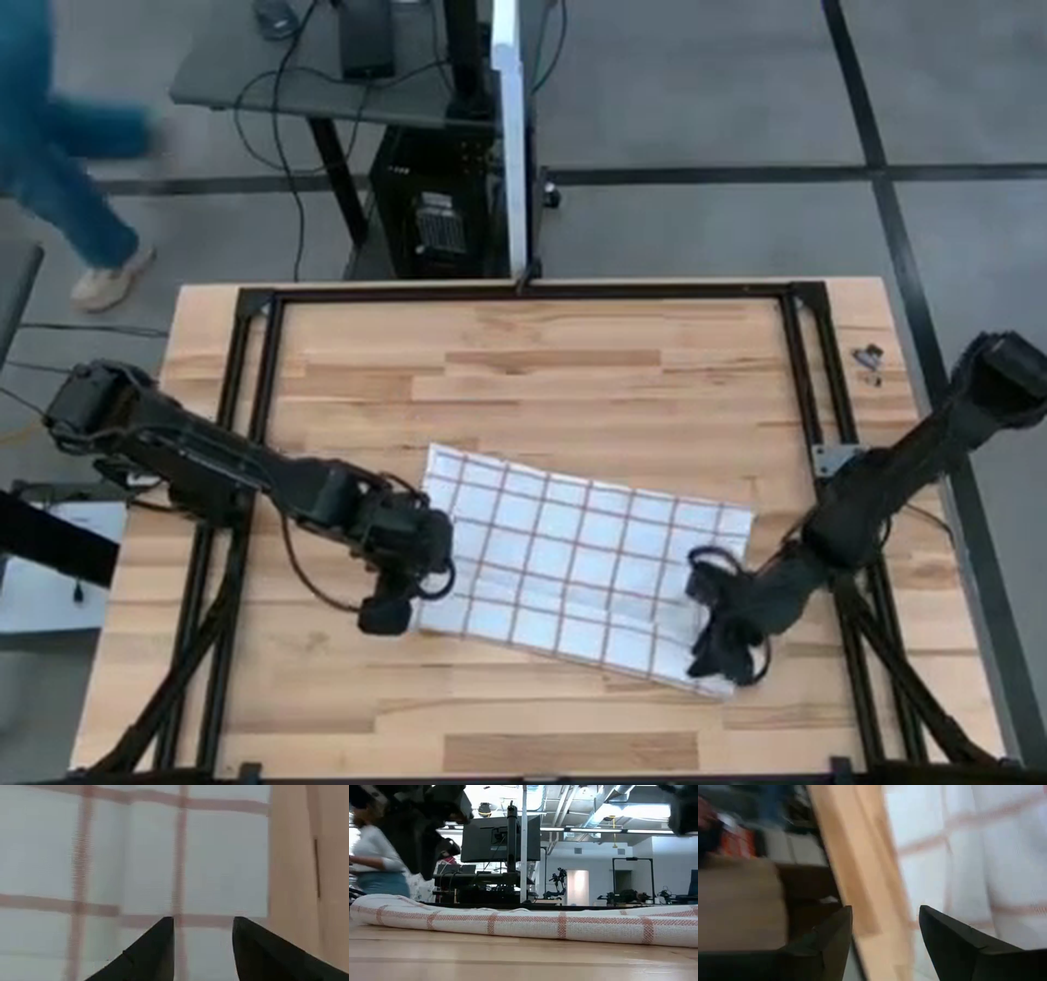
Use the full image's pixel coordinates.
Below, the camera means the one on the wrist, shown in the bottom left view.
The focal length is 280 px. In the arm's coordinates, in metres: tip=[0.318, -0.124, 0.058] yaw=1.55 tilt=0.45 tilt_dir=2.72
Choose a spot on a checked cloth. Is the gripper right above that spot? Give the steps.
Checked cloth: at (82, 854)
Going straight down, the gripper lands at: (177, 921)
Gap right in the picture ≈ -0.057 m
Gap up in the picture ≈ 0.040 m
Picture right, in the arm's axes = (cos(yaw), sin(yaw)) = (cos(1.55), sin(1.55)) = (0.021, 1.000)
Picture up, in the arm's axes = (-sin(yaw), cos(yaw)) = (-1.000, 0.021)
Move = gap right × picture right + gap up × picture up = -0.057 × (0.021, 1.000) + 0.040 × (-1.000, 0.021) = (-0.041, -0.056) m
Goal = tip + move = (0.318, -0.124) + (-0.041, -0.056) = (0.277, -0.180) m
Distance to move = √((-0.041)² + (-0.056)²) = 0.069 m
Lined up (within 0.02 m)? 0.069 ≥ 0.02, so no
